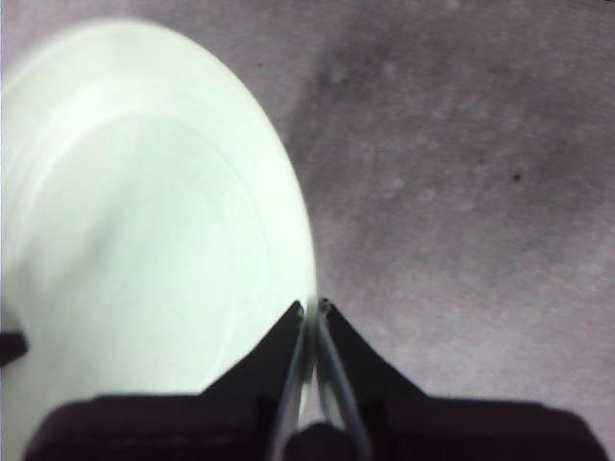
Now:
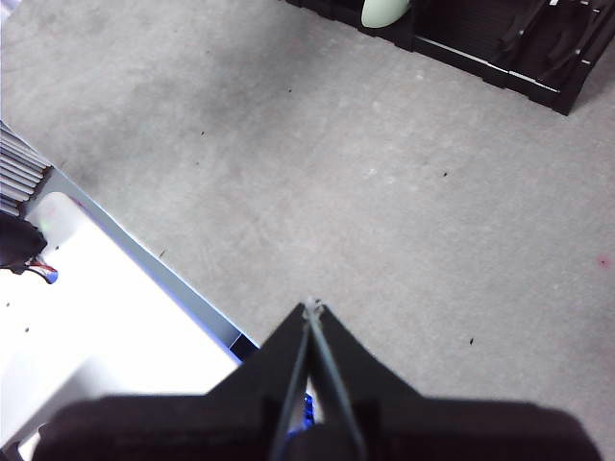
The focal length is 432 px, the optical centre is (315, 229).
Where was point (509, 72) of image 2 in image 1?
out of view
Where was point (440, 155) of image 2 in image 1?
[505, 145]
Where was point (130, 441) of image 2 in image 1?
on the gripper
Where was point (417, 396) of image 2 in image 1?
on the gripper
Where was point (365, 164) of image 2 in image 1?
[388, 174]
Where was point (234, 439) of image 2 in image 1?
on the gripper
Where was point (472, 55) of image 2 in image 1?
out of view
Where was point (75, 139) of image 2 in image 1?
hidden
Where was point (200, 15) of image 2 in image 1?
out of view
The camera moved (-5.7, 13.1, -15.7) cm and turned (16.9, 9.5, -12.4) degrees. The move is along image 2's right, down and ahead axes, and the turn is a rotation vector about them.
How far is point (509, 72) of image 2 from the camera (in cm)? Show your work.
Same point in image 1: out of view, so can't triangulate
Estimated depth ≈ 43.6 cm
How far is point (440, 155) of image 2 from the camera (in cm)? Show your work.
Same point in image 1: (505, 145)
Lens distortion: small
Corrected for the turn = (505, 145) rotated by (-16.9, -9.5, 12.4) degrees = (424, 307)
Disparity in y = 307 − 155 = 152 px
Pixels from centre = 307 − 229 = 78 px
Depth = (focal length × move down − pixels from centre × move ahead) ÷ disparity = (432 × 13.1 − 78 × (-15.7)) ÷ 152 = (5659.2 − (-1224.6)) ÷ 152 = 6883.8 ÷ 152 = 45.3 cm
